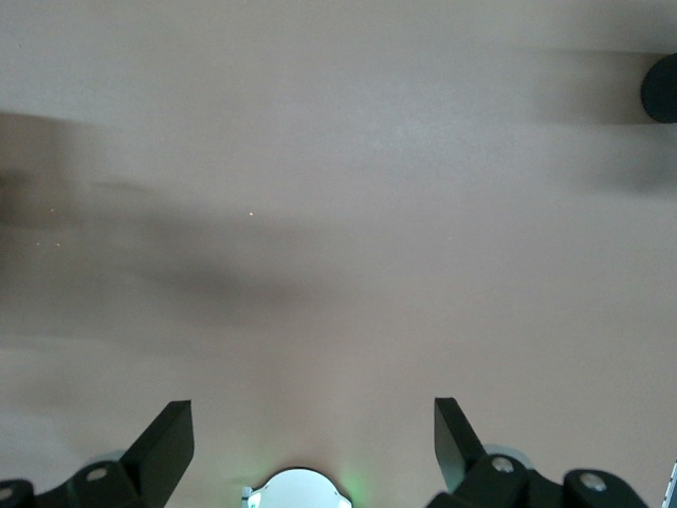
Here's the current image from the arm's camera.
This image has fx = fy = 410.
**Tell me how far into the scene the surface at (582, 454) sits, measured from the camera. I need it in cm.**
72.6

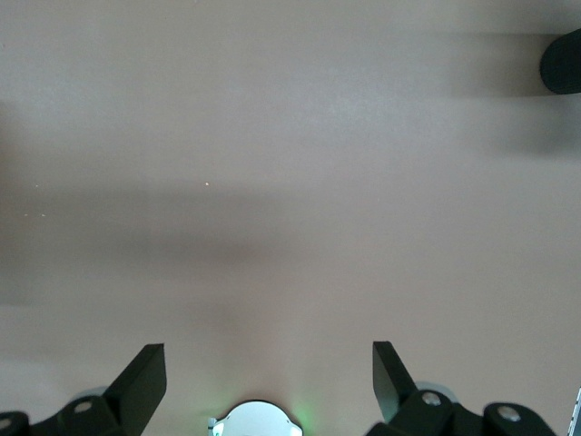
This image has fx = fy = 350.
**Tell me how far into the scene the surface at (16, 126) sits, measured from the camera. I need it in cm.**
62.0

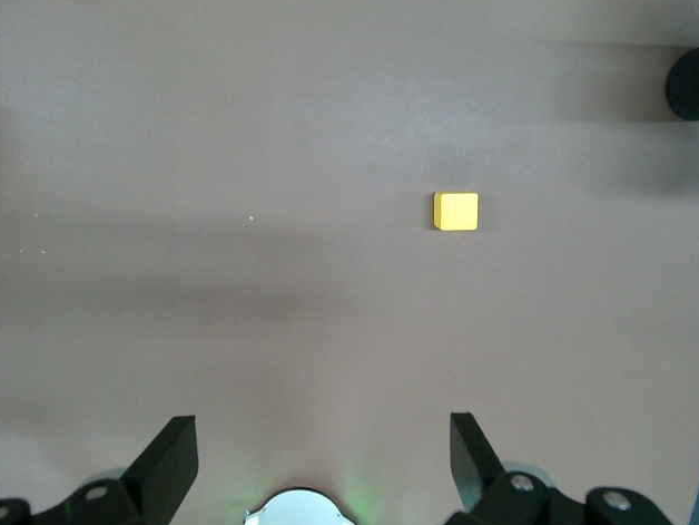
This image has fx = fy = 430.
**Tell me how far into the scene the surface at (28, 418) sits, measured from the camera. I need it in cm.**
70.0

